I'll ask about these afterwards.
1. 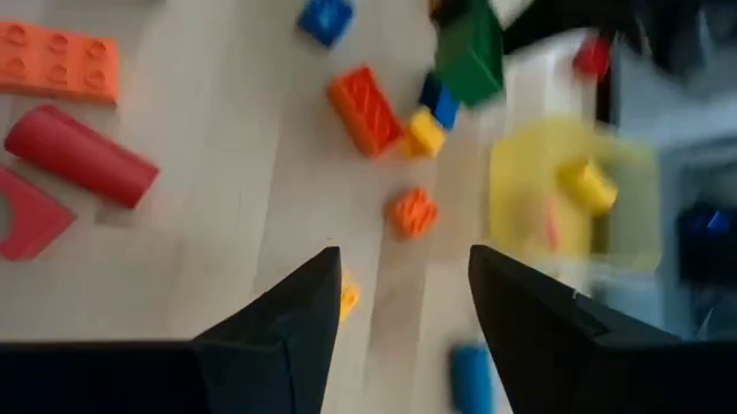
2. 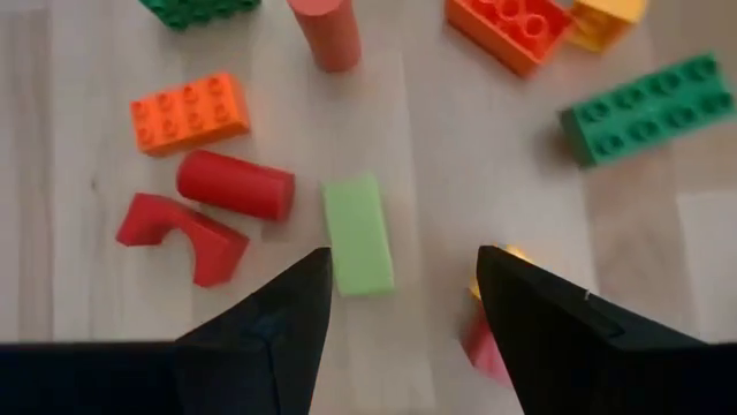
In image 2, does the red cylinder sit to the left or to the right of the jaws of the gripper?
Left.
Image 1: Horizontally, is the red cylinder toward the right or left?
Left.
